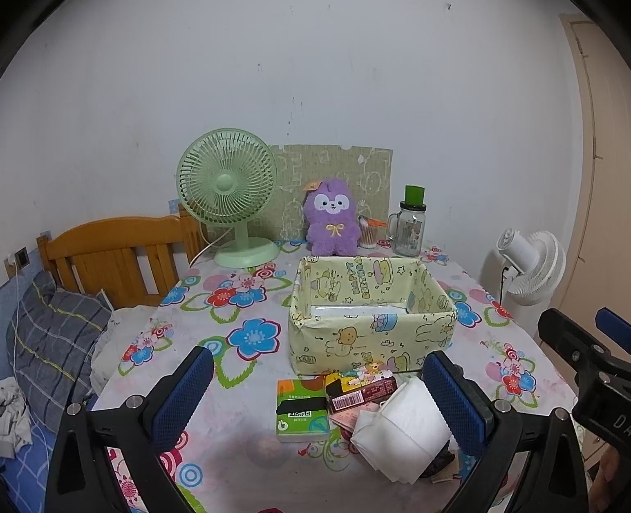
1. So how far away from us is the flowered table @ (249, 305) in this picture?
44.1 centimetres
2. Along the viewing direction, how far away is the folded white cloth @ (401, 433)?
16.1 centimetres
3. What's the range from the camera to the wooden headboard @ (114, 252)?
69.3 centimetres
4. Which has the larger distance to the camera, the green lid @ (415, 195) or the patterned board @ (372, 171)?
the patterned board
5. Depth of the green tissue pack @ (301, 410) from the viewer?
22.1 centimetres
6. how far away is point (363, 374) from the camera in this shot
25.0 centimetres
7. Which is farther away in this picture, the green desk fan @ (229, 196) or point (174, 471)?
the green desk fan @ (229, 196)
